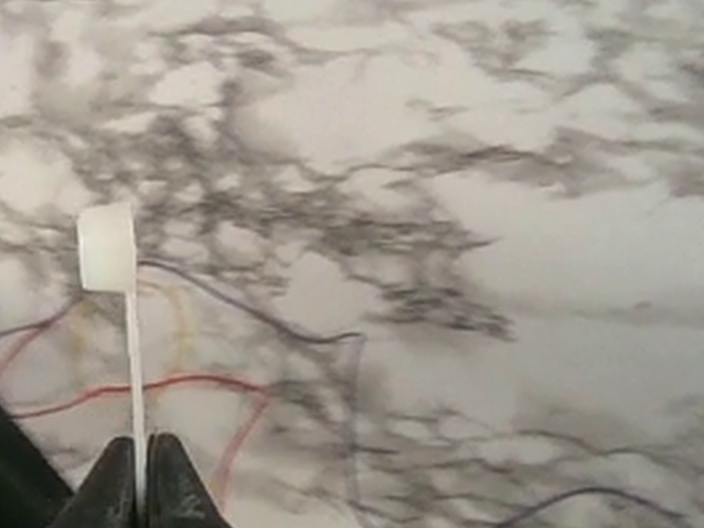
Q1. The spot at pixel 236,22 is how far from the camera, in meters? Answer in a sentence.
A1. The distance from the camera to the spot at pixel 236,22 is 0.688 m.

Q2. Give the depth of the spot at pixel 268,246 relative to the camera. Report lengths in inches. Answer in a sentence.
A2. The spot at pixel 268,246 is at a depth of 22.3 in.

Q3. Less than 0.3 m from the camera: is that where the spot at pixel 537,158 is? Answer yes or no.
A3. no

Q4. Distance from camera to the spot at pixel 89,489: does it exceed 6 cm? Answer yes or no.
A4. yes

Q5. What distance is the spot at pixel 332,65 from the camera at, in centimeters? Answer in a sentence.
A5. Measured from the camera, the spot at pixel 332,65 is 63.4 cm away.

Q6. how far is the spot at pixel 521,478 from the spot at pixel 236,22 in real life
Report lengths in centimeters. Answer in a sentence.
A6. From the spot at pixel 236,22 to the spot at pixel 521,478 it is 37.3 cm.

